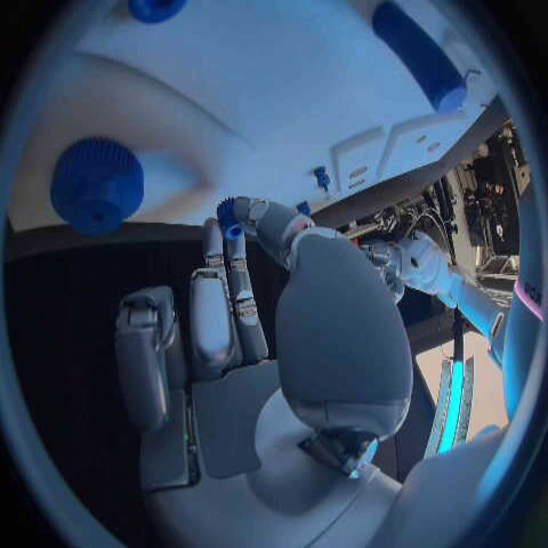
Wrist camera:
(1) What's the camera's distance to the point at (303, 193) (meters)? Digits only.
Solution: 0.192
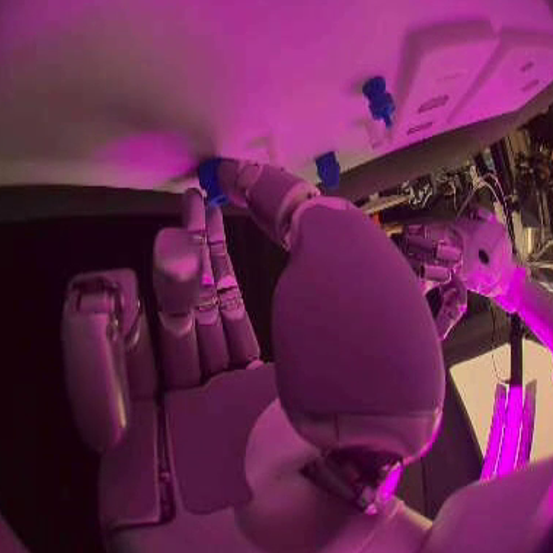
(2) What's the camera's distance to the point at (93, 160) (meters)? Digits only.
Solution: 0.058
